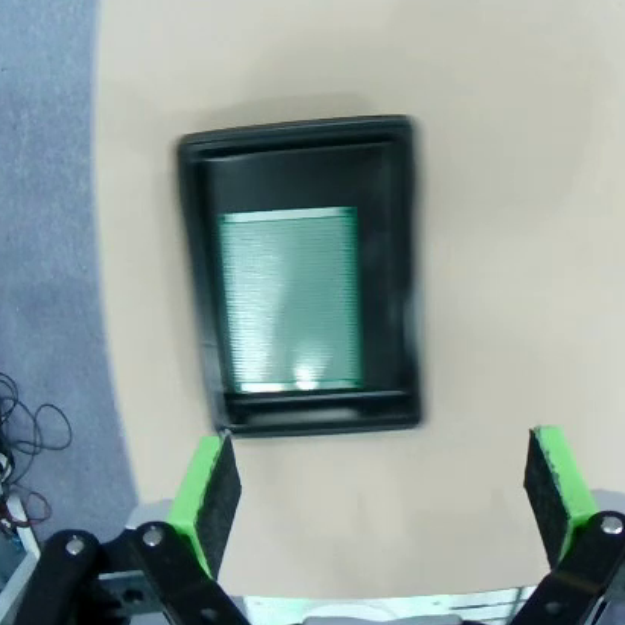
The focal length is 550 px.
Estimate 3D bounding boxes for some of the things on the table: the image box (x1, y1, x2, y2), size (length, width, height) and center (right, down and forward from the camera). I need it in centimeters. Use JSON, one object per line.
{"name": "black plastic tray", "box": [178, 116, 421, 435], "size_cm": [18.8, 13.2, 3.3], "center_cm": [-0.5, -1.7, 32.6]}

